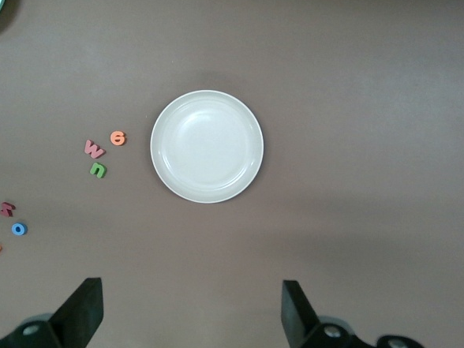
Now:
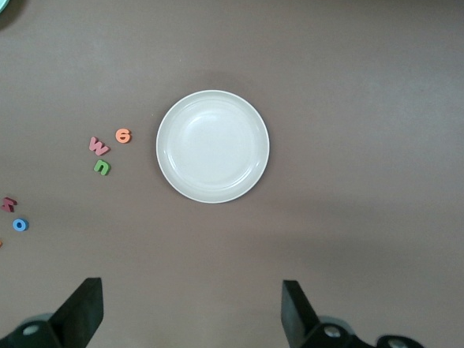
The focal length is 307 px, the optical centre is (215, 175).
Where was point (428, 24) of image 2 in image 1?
[420, 17]
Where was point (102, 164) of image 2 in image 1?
[98, 167]
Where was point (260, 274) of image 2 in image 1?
[258, 273]
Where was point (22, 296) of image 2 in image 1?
[23, 299]
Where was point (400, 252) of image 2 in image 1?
[399, 248]
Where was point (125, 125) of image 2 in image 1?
[120, 128]
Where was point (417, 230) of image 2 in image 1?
[415, 226]
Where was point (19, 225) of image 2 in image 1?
[18, 229]
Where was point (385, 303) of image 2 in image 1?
[386, 300]
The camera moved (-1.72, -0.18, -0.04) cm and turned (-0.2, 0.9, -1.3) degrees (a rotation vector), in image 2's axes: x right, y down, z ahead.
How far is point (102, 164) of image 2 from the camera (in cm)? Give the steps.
Match in image 1: (98, 167)
Lens distortion: small
Corrected for the turn = (98, 167) rotated by (0.2, -0.9, 1.3) degrees = (93, 163)
Parallax in x = 93 - 102 = -9 px, too small to triangulate
Depth by eye ≈ 56.5 cm
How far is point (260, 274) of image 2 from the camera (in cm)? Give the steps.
Match in image 1: (258, 273)
Lens distortion: small
Corrected for the turn = (258, 273) rotated by (0.2, -0.9, 1.3) degrees = (251, 273)
Parallax in x = 251 - 260 = -9 px, too small to triangulate
Depth by eye ≈ 60.0 cm
